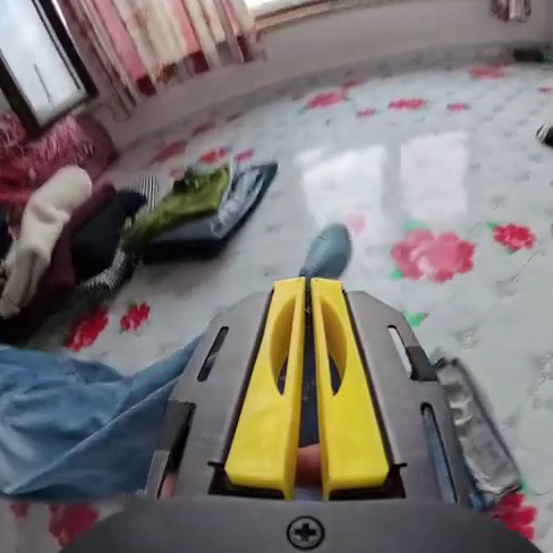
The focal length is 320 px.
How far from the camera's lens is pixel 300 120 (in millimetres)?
1120

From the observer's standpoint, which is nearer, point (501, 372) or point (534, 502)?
point (534, 502)

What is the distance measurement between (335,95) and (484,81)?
0.638 metres

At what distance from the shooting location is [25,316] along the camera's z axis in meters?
0.686

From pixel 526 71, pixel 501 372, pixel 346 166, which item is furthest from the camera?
pixel 526 71

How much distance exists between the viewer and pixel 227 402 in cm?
7.3

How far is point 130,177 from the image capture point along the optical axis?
133.1 centimetres

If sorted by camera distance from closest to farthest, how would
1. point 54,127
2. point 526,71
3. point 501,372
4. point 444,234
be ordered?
point 501,372, point 444,234, point 526,71, point 54,127

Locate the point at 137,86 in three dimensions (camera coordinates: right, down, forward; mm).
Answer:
(-748, -1007, 1443)

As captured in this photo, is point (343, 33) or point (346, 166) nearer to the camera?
point (346, 166)

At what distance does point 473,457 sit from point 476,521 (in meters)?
0.333

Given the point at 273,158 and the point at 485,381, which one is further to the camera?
the point at 273,158

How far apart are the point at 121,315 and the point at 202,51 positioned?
4.510 feet

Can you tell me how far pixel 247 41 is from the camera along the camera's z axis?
1.279m

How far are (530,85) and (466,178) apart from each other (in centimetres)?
86.6

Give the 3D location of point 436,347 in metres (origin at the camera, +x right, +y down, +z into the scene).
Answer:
(0.212, 0.093, 0.382)

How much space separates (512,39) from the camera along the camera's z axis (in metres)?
1.136

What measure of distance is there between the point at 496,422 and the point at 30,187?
182.9 centimetres

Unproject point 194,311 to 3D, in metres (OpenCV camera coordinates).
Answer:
(-0.156, 0.064, 0.590)

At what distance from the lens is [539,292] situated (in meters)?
0.373

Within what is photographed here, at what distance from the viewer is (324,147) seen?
2.916ft

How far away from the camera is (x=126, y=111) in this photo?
5.026 feet

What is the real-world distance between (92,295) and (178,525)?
798mm
